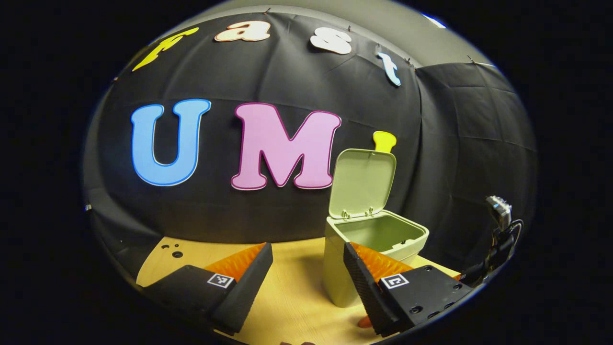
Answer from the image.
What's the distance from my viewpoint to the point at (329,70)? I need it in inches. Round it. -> 18 inches.
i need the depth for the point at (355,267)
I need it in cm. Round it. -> 10 centimeters.
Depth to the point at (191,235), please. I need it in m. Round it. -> 0.45 meters.
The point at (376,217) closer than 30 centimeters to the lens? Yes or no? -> No.
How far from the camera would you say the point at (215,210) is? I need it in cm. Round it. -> 45 centimeters.
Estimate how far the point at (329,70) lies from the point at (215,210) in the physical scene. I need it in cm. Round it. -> 71 centimeters.
